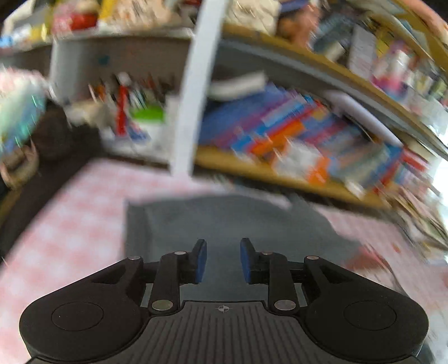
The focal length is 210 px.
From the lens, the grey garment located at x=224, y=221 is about 0.356 m away.
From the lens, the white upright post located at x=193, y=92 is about 0.356 m away.
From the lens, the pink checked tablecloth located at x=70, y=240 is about 0.240 m away.
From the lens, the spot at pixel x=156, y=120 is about 0.452 m away.
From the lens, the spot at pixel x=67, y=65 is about 0.385 m away.
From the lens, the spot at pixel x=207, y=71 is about 0.334 m away.
